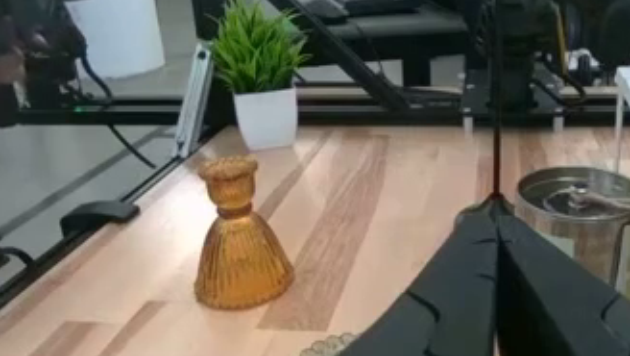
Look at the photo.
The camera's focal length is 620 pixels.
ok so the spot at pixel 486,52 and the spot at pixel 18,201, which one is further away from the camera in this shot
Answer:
spot at pixel 18,201
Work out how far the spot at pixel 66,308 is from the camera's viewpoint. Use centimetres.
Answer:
46.3
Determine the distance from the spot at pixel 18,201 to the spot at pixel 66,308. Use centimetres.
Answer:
232.9
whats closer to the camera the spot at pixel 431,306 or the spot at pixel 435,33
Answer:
spot at pixel 431,306
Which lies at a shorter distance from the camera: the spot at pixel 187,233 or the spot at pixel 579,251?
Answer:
spot at pixel 579,251
